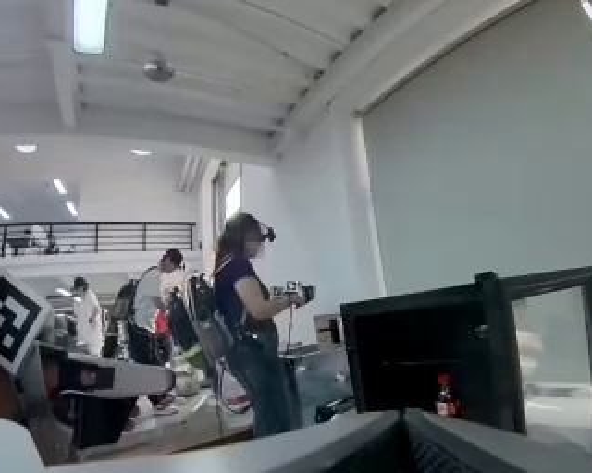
- estimated depth of the bottle at [446, 396]: 0.53 m
- more distant: point [574, 296] or point [309, 161]: point [309, 161]
- camera range to point [459, 180]: 1.41 m
- point [228, 113] compared to point [431, 217], nearer: point [431, 217]
- depth of point [504, 379]: 0.35 m
- direct distance point [459, 180]–the bottle at [446, 396]: 1.29 m
- camera depth of point [319, 400]: 1.49 m
